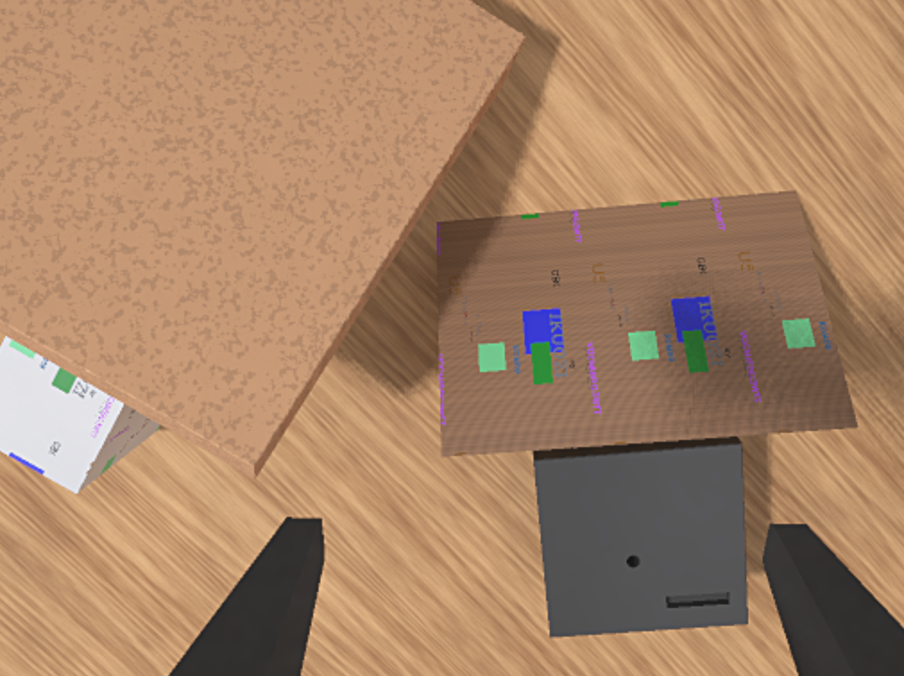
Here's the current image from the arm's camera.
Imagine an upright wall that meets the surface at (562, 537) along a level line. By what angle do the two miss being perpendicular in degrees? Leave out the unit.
0
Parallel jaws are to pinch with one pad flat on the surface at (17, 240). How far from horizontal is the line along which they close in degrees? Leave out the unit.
59
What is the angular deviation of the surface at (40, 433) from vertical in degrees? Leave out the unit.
90
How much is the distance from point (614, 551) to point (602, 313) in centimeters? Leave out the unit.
9.8
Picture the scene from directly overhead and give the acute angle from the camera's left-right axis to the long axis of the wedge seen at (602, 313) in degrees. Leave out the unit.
6
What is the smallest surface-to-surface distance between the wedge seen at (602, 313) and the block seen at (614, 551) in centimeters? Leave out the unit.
1.1
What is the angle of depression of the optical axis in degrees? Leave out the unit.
77
